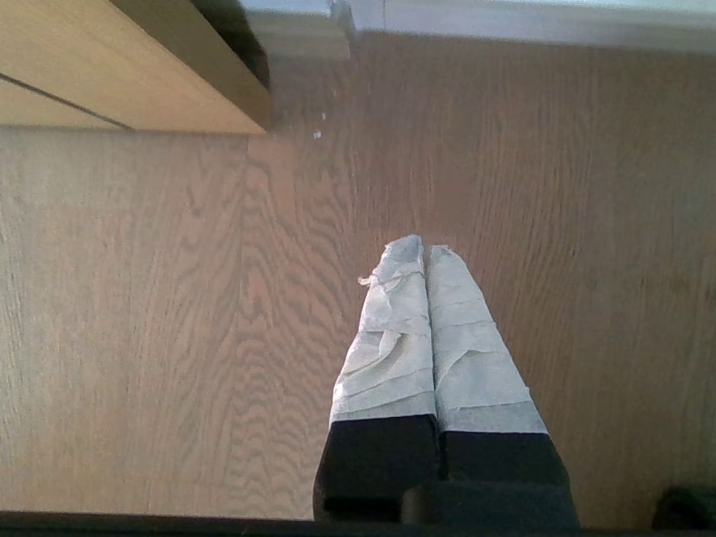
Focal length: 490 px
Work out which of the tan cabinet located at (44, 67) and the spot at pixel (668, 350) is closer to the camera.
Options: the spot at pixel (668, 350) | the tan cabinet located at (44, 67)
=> the tan cabinet located at (44, 67)
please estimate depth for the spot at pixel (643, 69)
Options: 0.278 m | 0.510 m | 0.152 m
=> 0.510 m
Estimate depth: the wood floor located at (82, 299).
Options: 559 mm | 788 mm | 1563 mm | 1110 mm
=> 559 mm
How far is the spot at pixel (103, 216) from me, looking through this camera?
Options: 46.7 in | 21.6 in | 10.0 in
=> 21.6 in
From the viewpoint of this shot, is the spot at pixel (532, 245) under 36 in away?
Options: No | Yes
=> Yes
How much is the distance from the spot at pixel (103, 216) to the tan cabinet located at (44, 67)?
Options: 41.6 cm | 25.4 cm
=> 25.4 cm
